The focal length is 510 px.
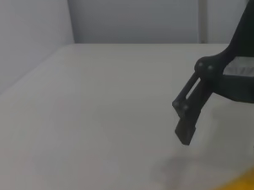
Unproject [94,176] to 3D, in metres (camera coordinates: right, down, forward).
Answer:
(-0.032, 0.083, 0.523)

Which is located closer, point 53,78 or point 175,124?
point 175,124

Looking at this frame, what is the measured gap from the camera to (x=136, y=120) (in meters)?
0.629

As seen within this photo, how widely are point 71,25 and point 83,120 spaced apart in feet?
1.183

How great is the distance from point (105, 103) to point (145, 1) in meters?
0.280

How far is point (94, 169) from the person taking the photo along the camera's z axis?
1.756ft

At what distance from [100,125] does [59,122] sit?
5.8 centimetres

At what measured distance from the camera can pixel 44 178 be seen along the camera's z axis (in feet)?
1.745

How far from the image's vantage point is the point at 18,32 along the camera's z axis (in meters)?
0.795

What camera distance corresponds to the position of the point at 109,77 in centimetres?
77.4

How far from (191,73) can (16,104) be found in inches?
9.85

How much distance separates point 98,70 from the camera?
2.662 ft

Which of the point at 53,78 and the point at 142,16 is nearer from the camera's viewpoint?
the point at 53,78

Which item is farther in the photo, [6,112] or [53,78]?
[53,78]

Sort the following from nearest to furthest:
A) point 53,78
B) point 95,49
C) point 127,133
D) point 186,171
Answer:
point 186,171
point 127,133
point 53,78
point 95,49

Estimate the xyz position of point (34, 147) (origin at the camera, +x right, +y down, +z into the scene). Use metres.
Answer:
(-0.105, 0.061, 0.598)

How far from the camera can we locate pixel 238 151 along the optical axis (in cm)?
52.9

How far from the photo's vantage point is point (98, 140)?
593mm

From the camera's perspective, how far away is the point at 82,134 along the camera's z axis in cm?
61.4

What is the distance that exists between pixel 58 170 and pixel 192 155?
14.0 cm

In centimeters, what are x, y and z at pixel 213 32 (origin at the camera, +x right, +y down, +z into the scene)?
(14.8, -10.8, 87.4)

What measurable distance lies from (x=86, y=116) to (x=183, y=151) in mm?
163

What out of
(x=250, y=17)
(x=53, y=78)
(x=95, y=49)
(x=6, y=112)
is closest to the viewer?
(x=250, y=17)
